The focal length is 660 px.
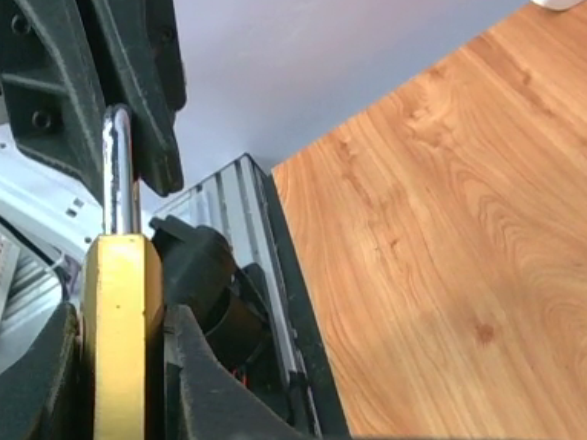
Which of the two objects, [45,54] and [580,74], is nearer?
[45,54]

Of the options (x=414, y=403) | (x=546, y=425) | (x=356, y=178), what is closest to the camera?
(x=546, y=425)

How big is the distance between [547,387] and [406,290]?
0.14 meters

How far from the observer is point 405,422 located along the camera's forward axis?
477 millimetres

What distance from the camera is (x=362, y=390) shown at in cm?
51.4

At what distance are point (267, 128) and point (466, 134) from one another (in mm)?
260

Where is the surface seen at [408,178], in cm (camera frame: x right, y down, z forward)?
(10.3, -3.8, 65.0)

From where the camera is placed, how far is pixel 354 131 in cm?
75.0

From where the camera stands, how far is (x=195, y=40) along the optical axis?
0.74 m

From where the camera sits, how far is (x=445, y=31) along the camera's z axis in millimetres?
787

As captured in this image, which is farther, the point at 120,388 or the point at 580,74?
the point at 580,74

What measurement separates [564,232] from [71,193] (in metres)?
0.37

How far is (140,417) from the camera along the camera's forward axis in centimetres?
10.6

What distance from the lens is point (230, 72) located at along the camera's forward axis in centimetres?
77.4

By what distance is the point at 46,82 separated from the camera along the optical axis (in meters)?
0.19

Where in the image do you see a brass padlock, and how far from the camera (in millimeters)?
(121, 328), 113 millimeters

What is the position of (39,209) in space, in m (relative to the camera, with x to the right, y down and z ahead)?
(-0.200, -0.009, 0.494)

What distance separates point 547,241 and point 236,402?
0.47 meters
